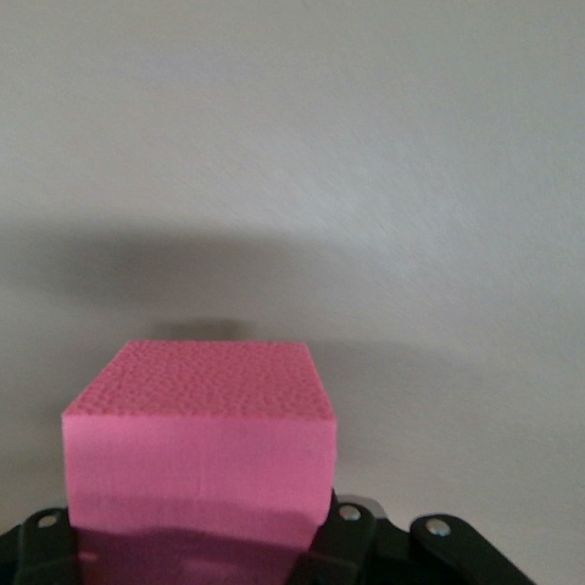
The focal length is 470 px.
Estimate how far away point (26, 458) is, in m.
0.223
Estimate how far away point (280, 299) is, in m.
0.209
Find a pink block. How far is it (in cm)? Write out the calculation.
Pixel: (200, 441)
Edge pixels: (66, 463), (334, 463)
Apparent size = 334 − 66 = 268 px
Physical size ≈ 6.2 cm
Distance = focal length × physical size / apparent size = 470 × 6.2 / 268 = 10.9 cm
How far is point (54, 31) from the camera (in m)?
0.197
